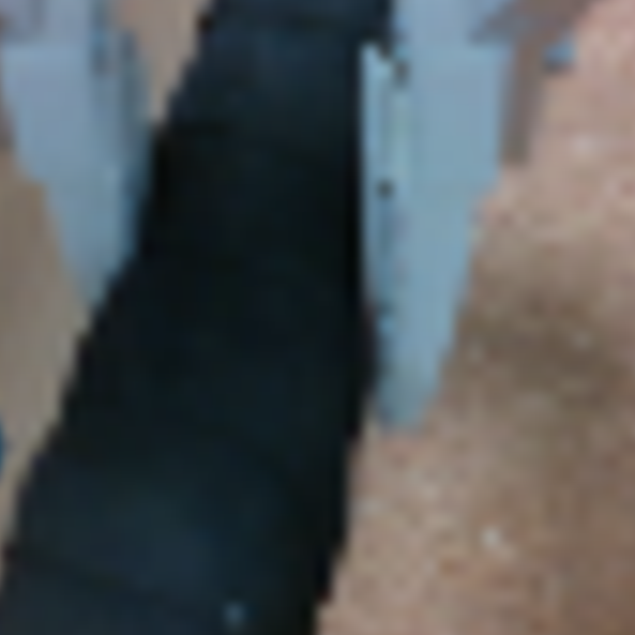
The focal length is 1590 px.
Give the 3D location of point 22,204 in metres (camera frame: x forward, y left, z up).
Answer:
(0.263, 0.049, 0.019)

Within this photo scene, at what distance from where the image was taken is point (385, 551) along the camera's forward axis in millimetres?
315

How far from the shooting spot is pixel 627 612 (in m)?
0.295

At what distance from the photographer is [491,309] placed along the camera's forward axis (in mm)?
350

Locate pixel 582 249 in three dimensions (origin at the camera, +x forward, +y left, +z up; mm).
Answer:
(355, -59, 15)

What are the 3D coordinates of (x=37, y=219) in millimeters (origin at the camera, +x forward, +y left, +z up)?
(267, 47, 17)

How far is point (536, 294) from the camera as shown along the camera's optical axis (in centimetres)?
35.0

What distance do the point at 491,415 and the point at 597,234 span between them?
0.178 ft

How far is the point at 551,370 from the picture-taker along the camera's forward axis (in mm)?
335

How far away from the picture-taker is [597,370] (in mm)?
332

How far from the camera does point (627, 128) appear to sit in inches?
14.83

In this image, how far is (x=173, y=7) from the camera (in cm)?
33.5

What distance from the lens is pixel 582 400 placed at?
32.8cm
